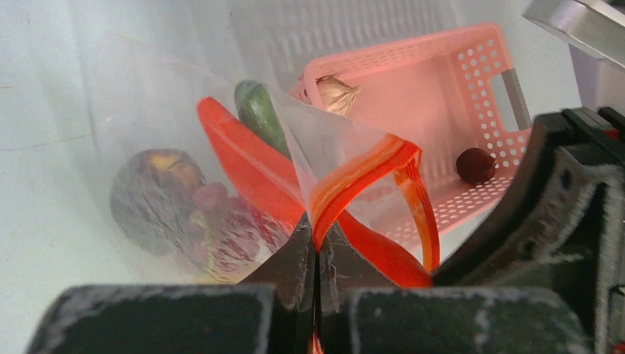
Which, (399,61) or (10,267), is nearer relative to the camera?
(10,267)

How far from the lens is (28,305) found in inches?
12.10

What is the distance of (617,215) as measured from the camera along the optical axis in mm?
115

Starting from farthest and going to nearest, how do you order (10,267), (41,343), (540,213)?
1. (10,267)
2. (540,213)
3. (41,343)

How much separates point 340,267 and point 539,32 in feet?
2.381

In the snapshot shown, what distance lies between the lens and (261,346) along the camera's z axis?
0.108 ft

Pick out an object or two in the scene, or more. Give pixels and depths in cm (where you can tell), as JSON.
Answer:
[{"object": "dark round fruit", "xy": [155, 198], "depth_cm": 33.5}, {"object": "green pod", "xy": [257, 112]}]

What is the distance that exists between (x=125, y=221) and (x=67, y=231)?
0.045m

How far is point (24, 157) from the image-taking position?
0.315m

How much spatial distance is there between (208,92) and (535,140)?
1.019 ft

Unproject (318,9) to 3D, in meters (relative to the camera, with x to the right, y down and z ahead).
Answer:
(0.008, -0.204, 0.449)

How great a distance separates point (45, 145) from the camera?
0.322 meters

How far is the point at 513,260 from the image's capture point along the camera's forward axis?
0.147m

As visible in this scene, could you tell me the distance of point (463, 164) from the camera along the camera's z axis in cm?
50.4

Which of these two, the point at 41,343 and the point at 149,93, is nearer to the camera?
the point at 41,343

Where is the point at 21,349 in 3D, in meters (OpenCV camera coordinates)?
(-0.232, 0.138, 0.303)

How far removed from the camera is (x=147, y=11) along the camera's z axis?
1.202 feet

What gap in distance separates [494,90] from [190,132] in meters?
0.407
